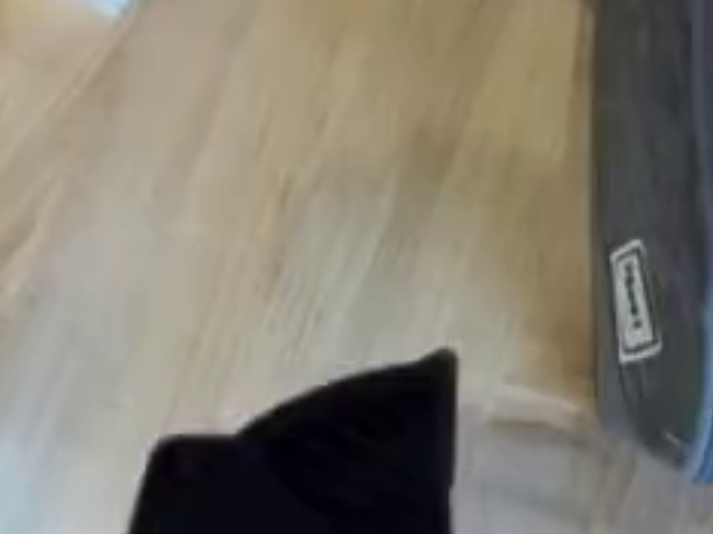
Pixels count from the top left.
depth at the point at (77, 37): 45.5 centimetres
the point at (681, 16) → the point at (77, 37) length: 24.6 centimetres
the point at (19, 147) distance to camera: 45.0 centimetres
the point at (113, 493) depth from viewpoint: 41.2 centimetres
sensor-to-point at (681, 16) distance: 31.6 centimetres
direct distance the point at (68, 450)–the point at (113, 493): 2.4 centimetres
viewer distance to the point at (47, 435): 42.2 centimetres
